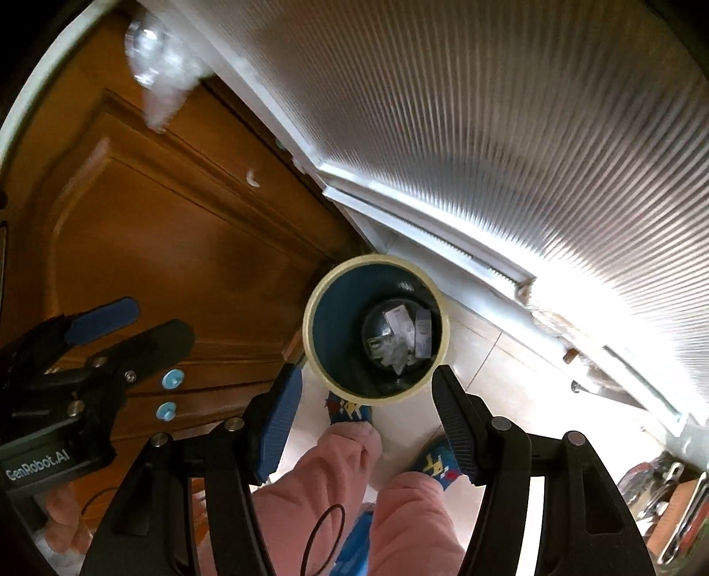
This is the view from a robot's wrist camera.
[INFO] 3D distance between pixel [237, 263] and pixel [446, 94]: 34.2 centimeters
[INFO] closest between pixel [226, 237] and pixel [498, 373]: pixel [226, 237]
[INFO] nearest pick (pixel [161, 249], pixel [283, 433]): pixel [283, 433]
[INFO] pixel [237, 263] depth estimate: 36.1 centimeters
